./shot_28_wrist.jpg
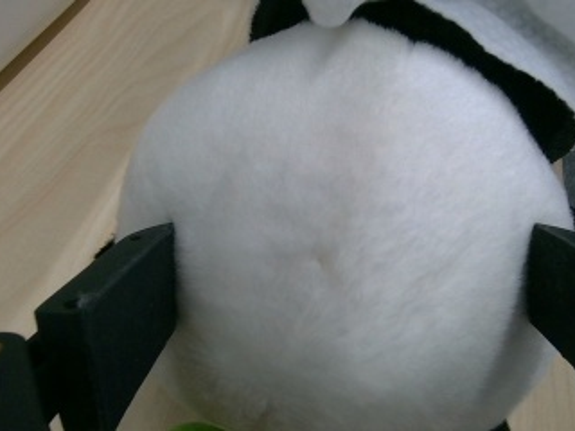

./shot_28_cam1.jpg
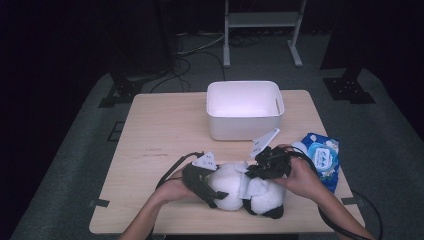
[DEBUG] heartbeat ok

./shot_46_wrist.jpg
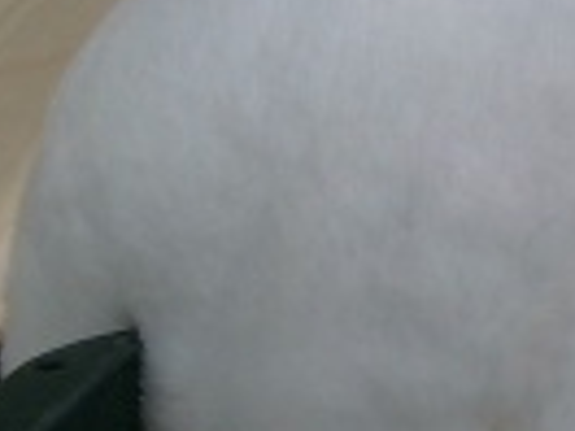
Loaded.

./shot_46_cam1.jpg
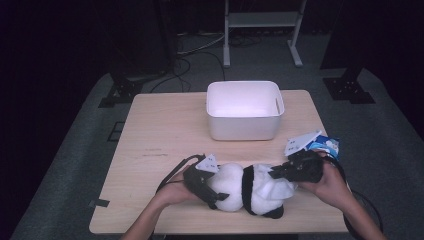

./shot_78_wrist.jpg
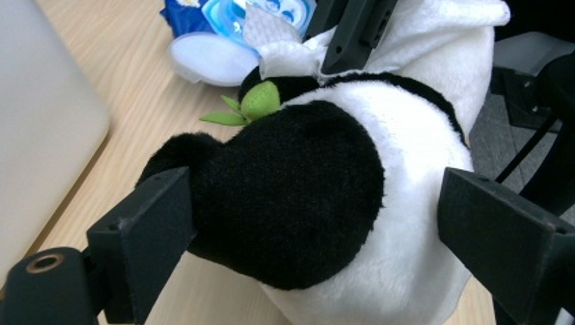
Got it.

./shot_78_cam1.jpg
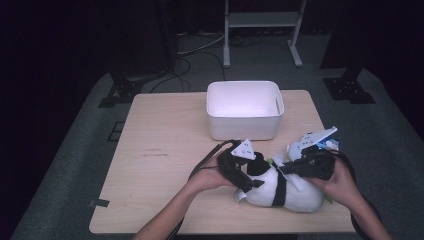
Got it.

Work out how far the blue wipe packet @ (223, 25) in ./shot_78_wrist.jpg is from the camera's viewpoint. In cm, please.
30.0 cm, roughly.
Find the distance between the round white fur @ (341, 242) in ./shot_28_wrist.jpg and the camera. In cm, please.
Maybe 7.0 cm.
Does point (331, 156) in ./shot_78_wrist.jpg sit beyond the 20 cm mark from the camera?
No
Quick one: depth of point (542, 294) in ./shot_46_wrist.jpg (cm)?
The camera is 6.8 cm from point (542, 294) in ./shot_46_wrist.jpg.
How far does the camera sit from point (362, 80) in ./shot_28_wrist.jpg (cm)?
Roughly 7.7 cm from the viewpoint.
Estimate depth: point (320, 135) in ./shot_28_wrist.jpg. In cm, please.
About 7.5 cm from the camera.
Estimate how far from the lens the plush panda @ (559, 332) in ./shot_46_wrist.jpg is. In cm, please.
Looks like 6.7 cm.
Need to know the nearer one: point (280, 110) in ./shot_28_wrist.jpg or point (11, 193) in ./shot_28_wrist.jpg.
Point (280, 110) in ./shot_28_wrist.jpg, it seems.
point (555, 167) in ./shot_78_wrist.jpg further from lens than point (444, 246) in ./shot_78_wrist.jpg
Yes
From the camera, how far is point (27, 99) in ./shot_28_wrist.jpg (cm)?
22.3 cm, roughly.
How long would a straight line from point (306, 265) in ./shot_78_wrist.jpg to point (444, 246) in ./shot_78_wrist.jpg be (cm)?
They're about 4.8 cm apart.
